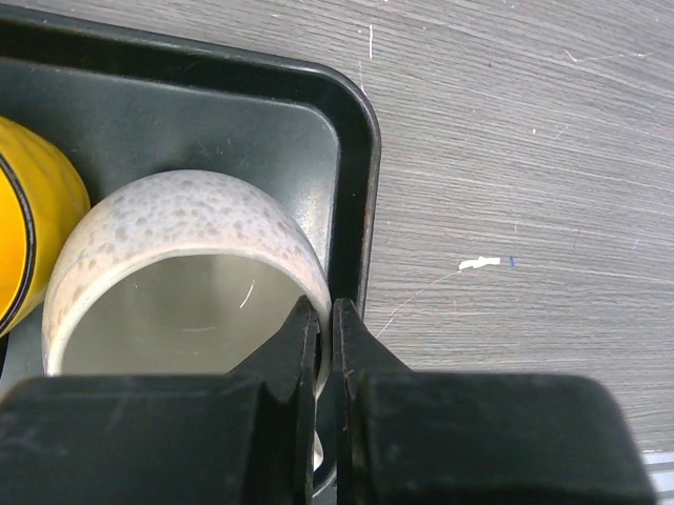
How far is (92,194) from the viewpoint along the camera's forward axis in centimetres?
19.6

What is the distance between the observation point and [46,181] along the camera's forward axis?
0.137 metres

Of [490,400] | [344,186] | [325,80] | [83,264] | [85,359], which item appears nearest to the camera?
[490,400]

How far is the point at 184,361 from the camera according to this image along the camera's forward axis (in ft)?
0.589

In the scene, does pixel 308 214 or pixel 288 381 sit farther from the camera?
pixel 308 214

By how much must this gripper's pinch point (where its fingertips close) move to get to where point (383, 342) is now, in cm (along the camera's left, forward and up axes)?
(-3.5, 11.0, -3.6)

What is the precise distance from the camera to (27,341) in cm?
19.9

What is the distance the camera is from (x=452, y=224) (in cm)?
25.9

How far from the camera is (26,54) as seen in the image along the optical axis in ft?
0.577

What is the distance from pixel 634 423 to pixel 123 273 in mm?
106

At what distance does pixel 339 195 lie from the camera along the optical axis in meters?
0.231

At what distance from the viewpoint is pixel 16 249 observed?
0.391ft

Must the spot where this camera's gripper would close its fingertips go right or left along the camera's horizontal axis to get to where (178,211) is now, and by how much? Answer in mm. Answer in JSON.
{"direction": "left", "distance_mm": 41}

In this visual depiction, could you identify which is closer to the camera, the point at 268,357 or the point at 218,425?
the point at 218,425

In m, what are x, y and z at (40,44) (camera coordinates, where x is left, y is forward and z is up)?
(0.122, 0.171, 0.089)

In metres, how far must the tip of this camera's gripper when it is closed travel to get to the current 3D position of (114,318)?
0.080

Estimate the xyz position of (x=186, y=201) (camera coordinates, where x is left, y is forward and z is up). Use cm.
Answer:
(4.2, 12.1, 1.6)

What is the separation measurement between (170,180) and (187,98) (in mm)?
90

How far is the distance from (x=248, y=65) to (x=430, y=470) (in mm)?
194

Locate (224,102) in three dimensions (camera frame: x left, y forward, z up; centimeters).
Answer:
(5.3, 20.7, 7.8)

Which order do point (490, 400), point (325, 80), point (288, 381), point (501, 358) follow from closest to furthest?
point (490, 400) → point (288, 381) → point (325, 80) → point (501, 358)

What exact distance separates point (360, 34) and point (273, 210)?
138mm

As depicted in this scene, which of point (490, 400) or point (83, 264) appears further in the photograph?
point (83, 264)

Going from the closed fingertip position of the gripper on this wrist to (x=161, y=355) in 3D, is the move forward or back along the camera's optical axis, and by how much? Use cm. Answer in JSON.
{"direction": "forward", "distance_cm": 2.5}

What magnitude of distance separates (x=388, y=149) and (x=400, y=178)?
0.060ft

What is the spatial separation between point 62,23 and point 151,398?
190 millimetres

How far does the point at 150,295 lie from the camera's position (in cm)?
17.3
